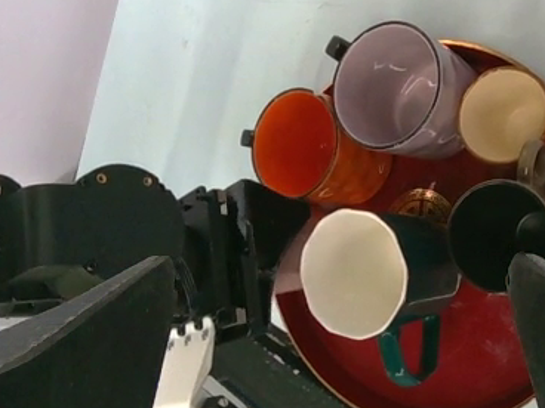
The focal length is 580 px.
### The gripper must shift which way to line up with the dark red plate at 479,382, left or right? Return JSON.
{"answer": "right"}

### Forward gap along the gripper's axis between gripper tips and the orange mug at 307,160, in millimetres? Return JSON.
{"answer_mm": 255}

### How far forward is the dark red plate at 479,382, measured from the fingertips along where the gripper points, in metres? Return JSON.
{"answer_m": 0.086}

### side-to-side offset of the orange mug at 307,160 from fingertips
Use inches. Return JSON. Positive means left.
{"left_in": 1.2}

